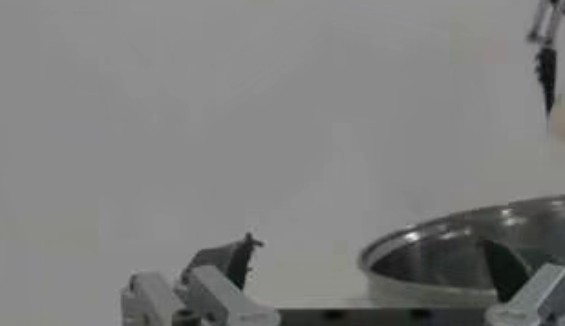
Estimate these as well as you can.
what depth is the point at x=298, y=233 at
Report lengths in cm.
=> ~69.9cm
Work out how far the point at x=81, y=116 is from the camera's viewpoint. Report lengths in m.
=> ~0.668m
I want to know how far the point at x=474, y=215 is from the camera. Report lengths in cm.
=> ~47.9cm
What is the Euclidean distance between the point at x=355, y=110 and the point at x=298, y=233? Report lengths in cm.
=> ~15.5cm
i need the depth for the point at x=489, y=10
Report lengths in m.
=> ~0.695m
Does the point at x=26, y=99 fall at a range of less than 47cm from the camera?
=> No
